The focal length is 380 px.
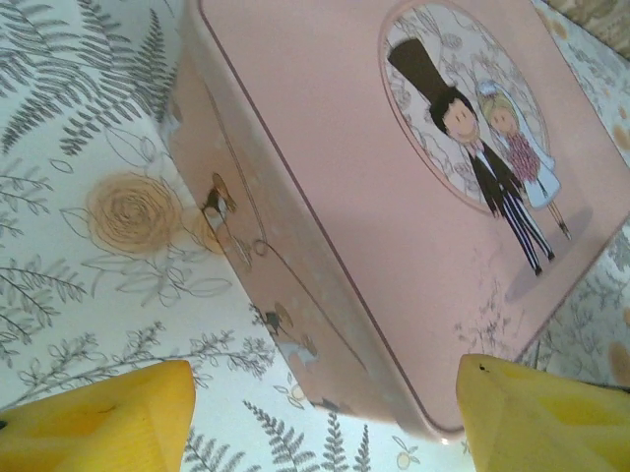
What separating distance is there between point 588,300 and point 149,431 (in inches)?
15.10

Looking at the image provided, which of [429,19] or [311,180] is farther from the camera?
[429,19]

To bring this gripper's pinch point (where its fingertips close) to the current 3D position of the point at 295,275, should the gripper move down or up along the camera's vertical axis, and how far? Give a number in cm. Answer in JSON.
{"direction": "up", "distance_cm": 2.0}

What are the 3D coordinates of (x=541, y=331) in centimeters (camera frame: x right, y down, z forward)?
(9.5, 4.0, 16.1)

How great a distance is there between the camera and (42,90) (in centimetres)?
17.3

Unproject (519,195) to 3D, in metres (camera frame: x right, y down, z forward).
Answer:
(0.095, -0.020, 0.181)

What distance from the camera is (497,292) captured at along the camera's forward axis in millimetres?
153

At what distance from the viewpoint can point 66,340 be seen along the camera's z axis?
5.94 inches

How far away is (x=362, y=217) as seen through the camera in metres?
0.131

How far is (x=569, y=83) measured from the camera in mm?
246

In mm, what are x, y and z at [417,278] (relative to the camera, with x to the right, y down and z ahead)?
(35, 15, 135)

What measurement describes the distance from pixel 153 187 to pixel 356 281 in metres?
0.118

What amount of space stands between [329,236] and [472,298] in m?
0.065

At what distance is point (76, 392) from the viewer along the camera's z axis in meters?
0.074

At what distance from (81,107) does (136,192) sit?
1.87 inches

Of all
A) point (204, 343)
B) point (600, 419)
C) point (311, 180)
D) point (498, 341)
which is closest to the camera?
point (600, 419)

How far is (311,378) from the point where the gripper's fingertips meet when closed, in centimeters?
8.6

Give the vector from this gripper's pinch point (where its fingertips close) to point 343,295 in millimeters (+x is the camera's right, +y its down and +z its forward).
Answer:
(6, -16, 29)

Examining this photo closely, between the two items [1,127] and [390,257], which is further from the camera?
[1,127]

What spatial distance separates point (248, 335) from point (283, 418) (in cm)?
4.2

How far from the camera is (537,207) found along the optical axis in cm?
18.5

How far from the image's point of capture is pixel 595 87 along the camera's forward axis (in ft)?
1.614

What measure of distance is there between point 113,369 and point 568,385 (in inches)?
6.22

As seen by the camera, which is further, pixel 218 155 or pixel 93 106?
pixel 93 106

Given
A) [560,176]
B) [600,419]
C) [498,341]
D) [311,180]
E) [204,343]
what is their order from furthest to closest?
1. [560,176]
2. [204,343]
3. [498,341]
4. [311,180]
5. [600,419]

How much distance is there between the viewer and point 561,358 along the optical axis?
0.979ft

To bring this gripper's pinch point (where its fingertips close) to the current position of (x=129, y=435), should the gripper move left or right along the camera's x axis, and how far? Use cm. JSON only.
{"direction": "left", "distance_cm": 3.4}
